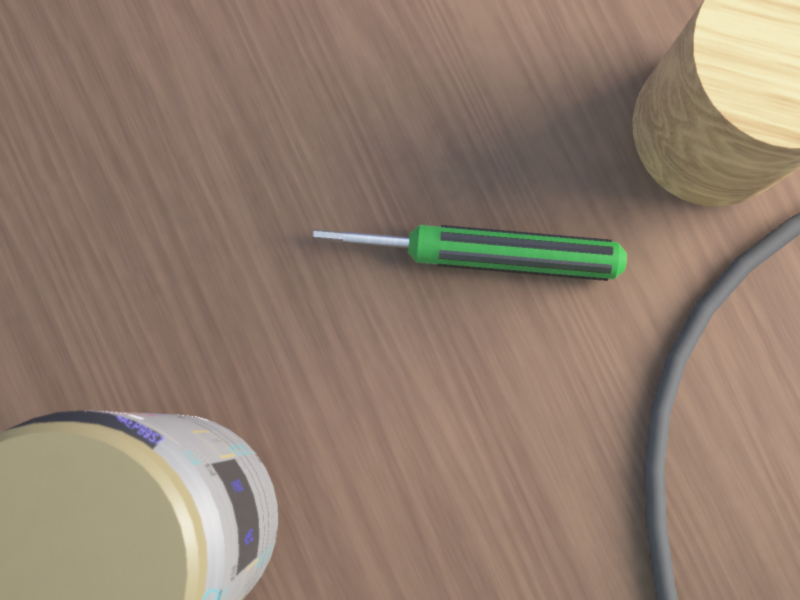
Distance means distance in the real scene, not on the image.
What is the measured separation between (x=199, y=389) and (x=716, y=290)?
0.565ft

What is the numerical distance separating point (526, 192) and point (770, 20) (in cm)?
10.3

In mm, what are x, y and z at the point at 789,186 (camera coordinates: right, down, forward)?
(130, -38, 381)

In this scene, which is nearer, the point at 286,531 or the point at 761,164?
the point at 761,164

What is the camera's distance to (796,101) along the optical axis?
0.989 ft

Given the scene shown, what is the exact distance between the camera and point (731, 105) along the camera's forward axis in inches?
11.86

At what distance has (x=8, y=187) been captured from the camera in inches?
15.00

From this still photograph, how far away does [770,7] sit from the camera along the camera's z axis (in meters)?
0.304

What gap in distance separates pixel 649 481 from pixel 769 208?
10.0 cm

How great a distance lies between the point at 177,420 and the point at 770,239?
7.86 inches

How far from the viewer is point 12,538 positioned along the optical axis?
9.23 inches

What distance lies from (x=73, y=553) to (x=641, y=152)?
0.753ft

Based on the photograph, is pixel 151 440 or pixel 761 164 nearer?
pixel 151 440

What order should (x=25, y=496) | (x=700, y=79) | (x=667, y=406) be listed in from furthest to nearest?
(x=667, y=406)
(x=700, y=79)
(x=25, y=496)

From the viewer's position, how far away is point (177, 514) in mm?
235

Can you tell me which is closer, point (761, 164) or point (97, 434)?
point (97, 434)

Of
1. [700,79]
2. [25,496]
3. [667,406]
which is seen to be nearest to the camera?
[25,496]

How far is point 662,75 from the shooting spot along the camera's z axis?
34.1cm

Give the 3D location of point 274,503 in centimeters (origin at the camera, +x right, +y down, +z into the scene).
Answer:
(-3.9, 6.4, 35.7)

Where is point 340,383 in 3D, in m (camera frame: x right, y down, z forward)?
(-0.020, 0.027, 0.374)

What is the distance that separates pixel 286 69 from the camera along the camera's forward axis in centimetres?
38.5

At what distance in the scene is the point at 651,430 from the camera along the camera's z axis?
0.367m

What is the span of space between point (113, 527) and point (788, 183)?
0.254 m
